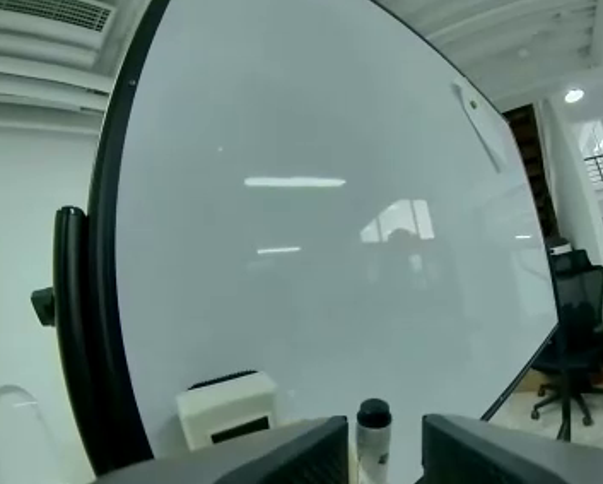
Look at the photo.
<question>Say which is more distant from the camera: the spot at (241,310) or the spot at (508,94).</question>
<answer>The spot at (508,94).</answer>
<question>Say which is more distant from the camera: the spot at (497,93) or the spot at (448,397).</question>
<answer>The spot at (497,93).</answer>
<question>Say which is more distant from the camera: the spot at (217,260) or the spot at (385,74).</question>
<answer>The spot at (385,74).</answer>
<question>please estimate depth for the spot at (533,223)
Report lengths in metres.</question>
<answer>0.647 m.</answer>
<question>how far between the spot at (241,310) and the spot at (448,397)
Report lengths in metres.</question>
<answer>0.282 m.</answer>
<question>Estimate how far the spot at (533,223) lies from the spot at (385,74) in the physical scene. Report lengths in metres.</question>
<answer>0.723 m.</answer>
